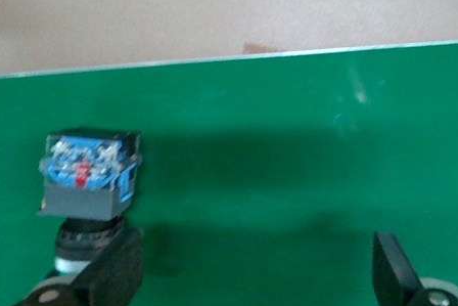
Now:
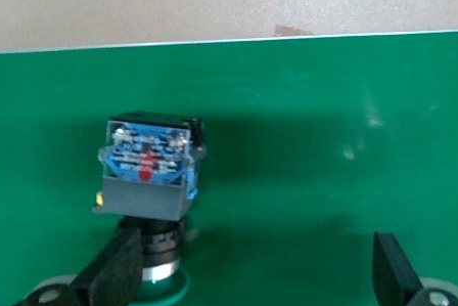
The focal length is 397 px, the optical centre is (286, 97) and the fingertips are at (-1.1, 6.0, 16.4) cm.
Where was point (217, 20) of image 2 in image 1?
[192, 40]
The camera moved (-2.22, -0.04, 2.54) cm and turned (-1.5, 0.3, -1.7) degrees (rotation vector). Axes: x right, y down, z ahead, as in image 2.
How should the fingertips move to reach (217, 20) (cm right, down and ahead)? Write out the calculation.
In image 1: (192, 40)
Lens distortion: small
With the camera's turn undone = (192, 40) rotated by (1.5, -0.3, 1.7) degrees = (191, 26)
Shift in x = 191 - 217 = -26 px
Pixels from centre = 191 - 286 = -95 px
Depth = (focal length * move right - pixels from centre * move ahead) / shift = (397 * (-2.22) - (-95) * 2.54) / (-26) = (-881.34 - (-241.3)) / (-26) = -640.04 / (-26) = 24.6 cm
Right of the camera = (x - centre x) * depth / focal length = (217 - 286) * 24.6 / 397 = -4.3 cm
Down from the camera = (y - centre y) * depth / focal length = (20 - 97) * 24.6 / 397 = -4.8 cm
Offset = (right, down, depth) - fingertips = (-4.3, -4.8, 24.6) - (-1.1, 6.0, 16.4) = (-3.2, -10.8, 8.2) cm
Is that point where the fingertips would close? no
